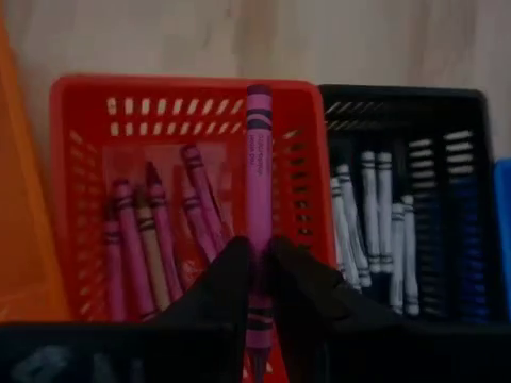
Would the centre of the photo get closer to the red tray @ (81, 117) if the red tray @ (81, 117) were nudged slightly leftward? no
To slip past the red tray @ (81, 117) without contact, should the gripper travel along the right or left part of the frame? right
